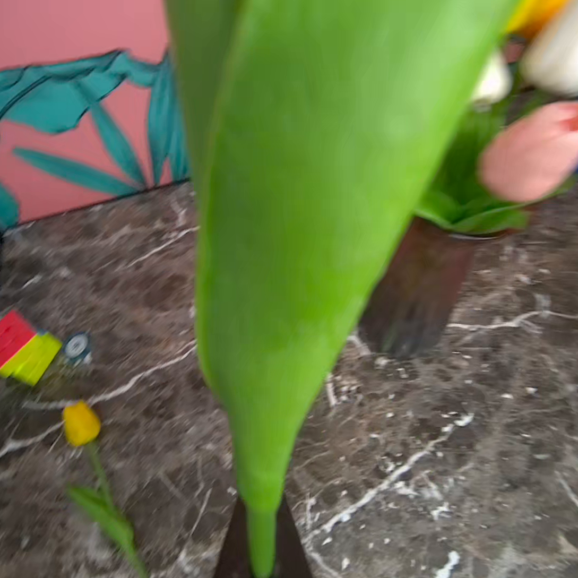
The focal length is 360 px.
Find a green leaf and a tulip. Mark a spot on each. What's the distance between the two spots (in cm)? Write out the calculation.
Green leaf: at (66, 169), depth ≈ 57.0 cm
Tulip: at (537, 151), depth ≈ 15.3 cm
Difference across the image ≈ 45.1 cm
Depth difference = 57.0 - 15.3 = 41.7 cm
Distance = sqrt(difference across the image^2 + depth difference^2) = sqrt(45.1^2 + 41.7^2) = 61.4 cm
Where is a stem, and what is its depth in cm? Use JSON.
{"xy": [261, 520], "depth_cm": 7.9}
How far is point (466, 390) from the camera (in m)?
0.408
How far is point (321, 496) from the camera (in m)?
0.370
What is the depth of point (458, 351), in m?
0.430
